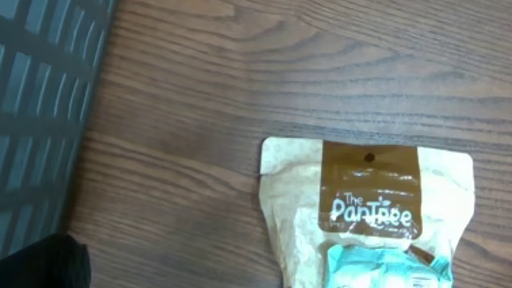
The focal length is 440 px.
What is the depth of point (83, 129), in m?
0.290
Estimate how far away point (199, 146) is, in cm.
33.1
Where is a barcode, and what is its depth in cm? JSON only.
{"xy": [421, 281], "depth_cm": 27.1}
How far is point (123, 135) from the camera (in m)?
0.329
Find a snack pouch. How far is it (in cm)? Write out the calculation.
Position in the image: (367, 206)
Endpoints: (271, 242), (457, 242)
Apparent size = 457 - 271 = 186 px
Real size ~ 13.0 cm
Depth = focal length * real size / apparent size = 440 * 13.0 / 186 = 30.8 cm
